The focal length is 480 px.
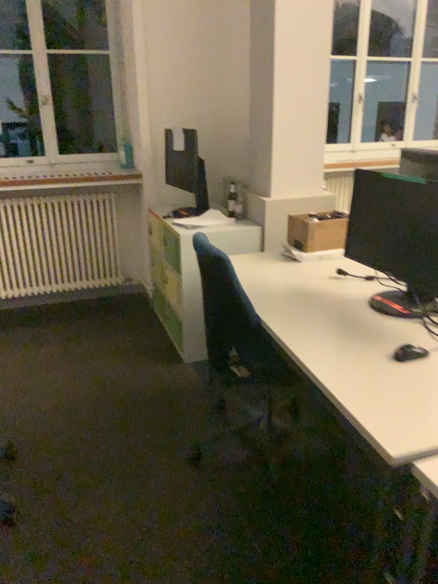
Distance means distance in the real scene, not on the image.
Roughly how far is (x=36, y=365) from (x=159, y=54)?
217 centimetres

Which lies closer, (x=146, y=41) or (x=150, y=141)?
(x=146, y=41)

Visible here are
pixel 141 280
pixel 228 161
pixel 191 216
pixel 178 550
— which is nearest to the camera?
pixel 178 550

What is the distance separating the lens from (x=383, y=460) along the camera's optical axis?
1.08 metres

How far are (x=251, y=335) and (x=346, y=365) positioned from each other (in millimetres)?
459

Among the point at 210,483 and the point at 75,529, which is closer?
the point at 75,529

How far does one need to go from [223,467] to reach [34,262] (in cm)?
235

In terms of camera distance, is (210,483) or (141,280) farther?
(141,280)

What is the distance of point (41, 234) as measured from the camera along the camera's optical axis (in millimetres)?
3648

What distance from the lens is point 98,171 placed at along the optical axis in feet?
11.7

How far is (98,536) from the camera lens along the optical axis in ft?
5.74

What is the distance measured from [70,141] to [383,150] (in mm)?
2812

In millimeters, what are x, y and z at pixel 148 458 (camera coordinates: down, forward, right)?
(762, 2135, -307)

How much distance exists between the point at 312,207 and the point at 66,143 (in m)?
2.65

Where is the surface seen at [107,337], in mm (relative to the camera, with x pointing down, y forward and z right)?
(356, 3318, -759)

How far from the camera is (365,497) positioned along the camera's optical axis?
1713 mm

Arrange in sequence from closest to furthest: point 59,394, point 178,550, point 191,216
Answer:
point 178,550 < point 59,394 < point 191,216

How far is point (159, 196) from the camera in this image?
3666mm

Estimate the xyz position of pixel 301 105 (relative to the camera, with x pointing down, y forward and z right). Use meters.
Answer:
(-1.01, 2.70, 0.46)

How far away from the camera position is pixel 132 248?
4.00 meters

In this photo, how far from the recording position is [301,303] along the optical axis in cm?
189

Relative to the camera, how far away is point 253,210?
9.92 ft

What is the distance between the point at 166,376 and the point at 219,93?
6.56 ft
